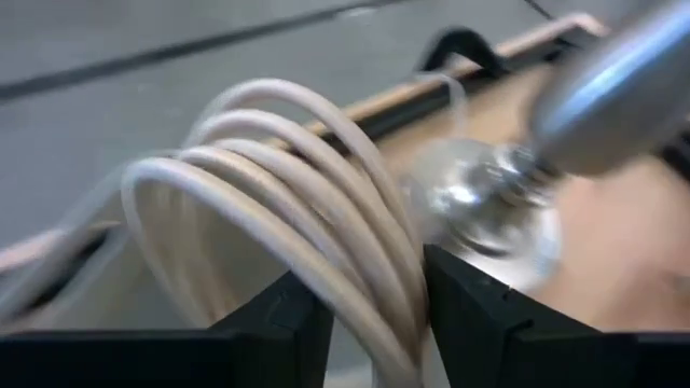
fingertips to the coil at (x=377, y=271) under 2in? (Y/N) Y
